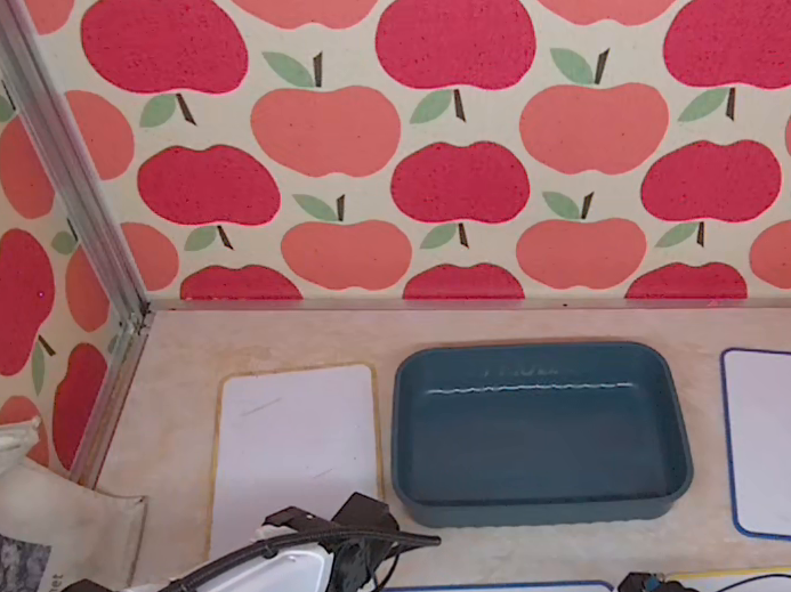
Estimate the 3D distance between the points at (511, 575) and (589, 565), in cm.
9.1
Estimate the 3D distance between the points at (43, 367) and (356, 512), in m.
0.53
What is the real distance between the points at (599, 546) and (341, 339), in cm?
47.6
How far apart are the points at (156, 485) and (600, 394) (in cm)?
58.4
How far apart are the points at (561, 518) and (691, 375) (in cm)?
31.7
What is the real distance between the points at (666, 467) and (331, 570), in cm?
51.9
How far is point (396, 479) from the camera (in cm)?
95.4
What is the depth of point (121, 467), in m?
1.06
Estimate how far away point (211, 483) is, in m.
1.04
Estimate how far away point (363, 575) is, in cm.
71.5
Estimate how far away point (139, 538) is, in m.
0.99
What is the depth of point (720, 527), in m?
1.00
